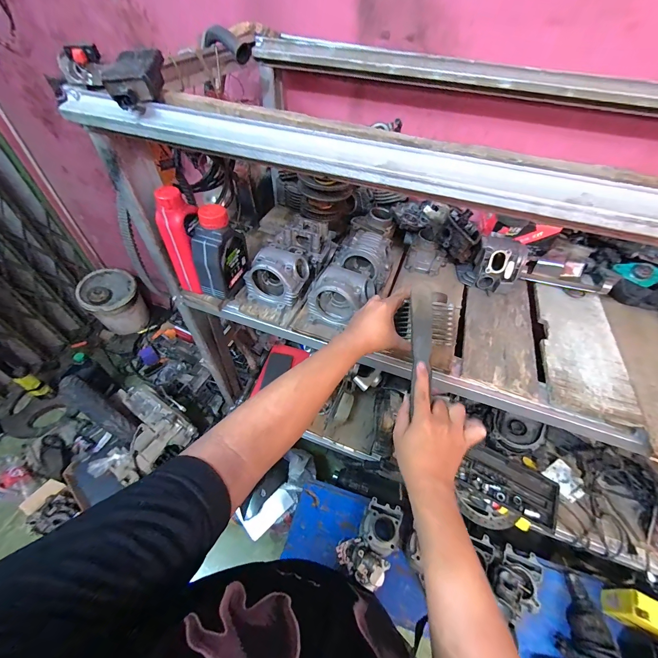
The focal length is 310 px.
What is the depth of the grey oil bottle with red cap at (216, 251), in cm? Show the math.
Opposite edges: (210, 203), (228, 298)
Real span ≈ 20.8 cm
Apparent span = √((228 − 210)² + (298 − 203)²) = 97 px
Depth = focal length × real span / apparent span = 310 × 20.8 / 97 = 66.5 cm
